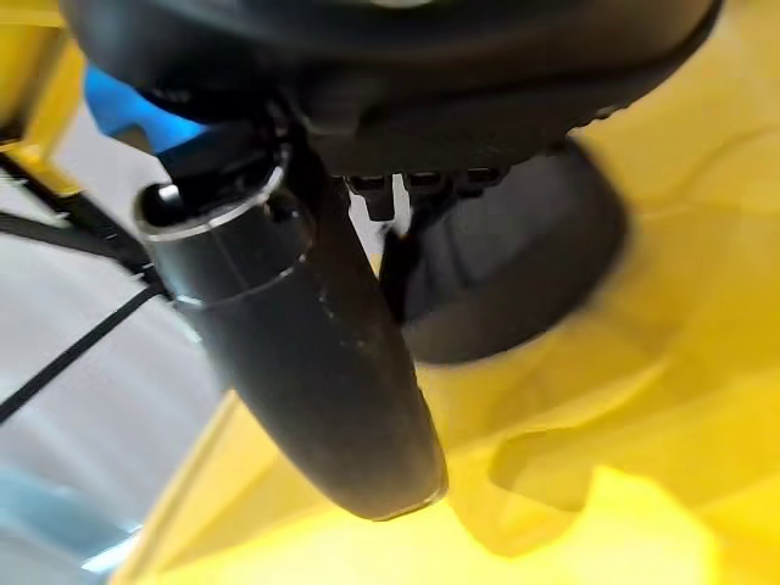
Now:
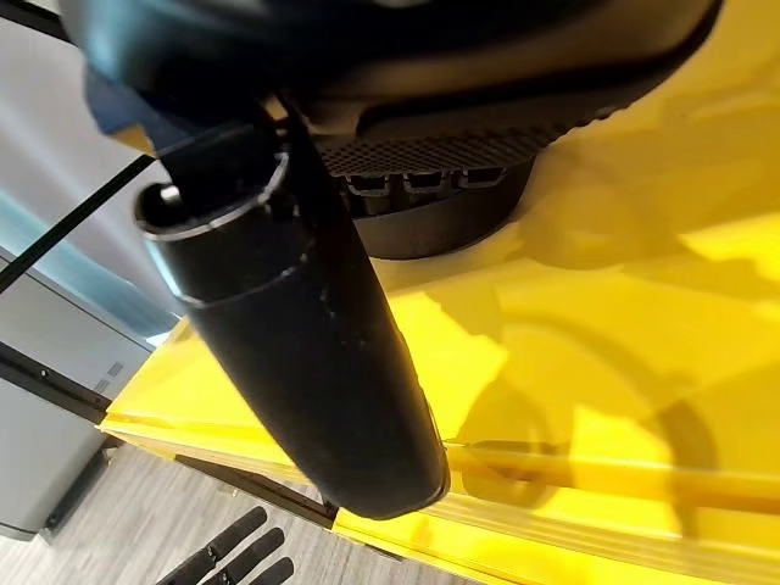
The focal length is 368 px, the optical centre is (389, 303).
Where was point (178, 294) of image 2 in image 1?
on the gripper
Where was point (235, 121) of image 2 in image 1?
on the gripper
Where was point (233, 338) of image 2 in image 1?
on the gripper
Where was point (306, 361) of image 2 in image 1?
on the gripper
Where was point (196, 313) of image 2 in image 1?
on the gripper
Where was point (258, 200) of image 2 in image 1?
on the gripper
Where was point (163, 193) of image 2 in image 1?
on the gripper
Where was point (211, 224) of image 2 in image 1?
on the gripper
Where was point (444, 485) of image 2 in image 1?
on the gripper
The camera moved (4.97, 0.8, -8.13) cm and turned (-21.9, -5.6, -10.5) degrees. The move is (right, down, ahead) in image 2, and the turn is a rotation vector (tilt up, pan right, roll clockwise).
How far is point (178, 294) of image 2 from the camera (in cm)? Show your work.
Same point in image 1: it moves with the camera, so can't triangulate
Depth ≈ 5.9 cm
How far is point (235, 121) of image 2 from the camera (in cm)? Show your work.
Same point in image 1: it moves with the camera, so can't triangulate
Depth ≈ 5.3 cm
